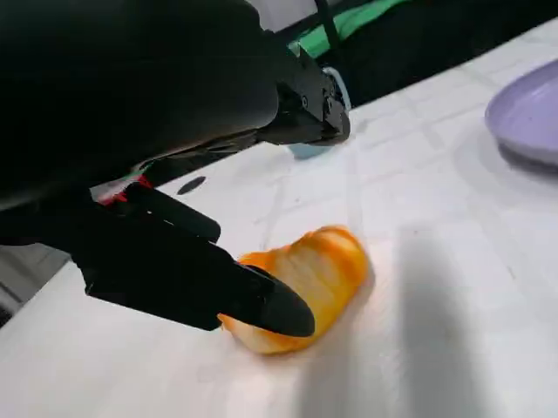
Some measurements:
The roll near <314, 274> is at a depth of 205 mm.
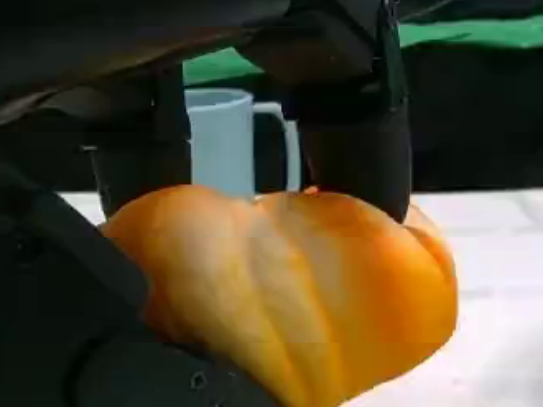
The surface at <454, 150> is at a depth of 766 mm.
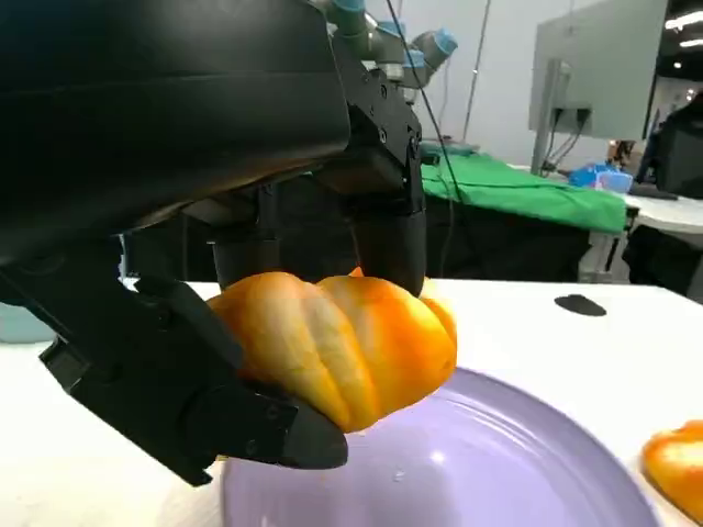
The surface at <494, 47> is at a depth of 1962 mm.
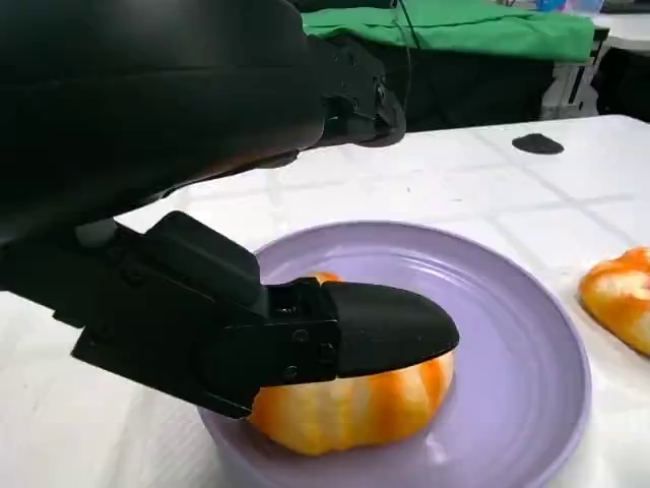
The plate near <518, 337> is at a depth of 233 mm.
